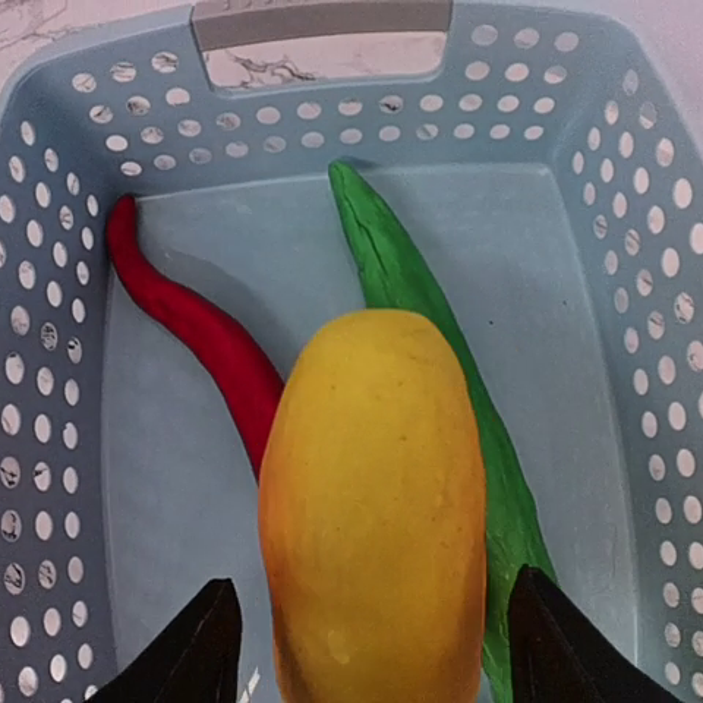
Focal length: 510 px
Which one, the green pod at <404, 279> or the blue basket at <317, 22>, is closer to the gripper's fingertips? -> The green pod
Tell me the name of whichever is closer to the gripper's fingertips, the yellow-orange mango at <368, 498> or the red chili at <192, 330>. -> The yellow-orange mango
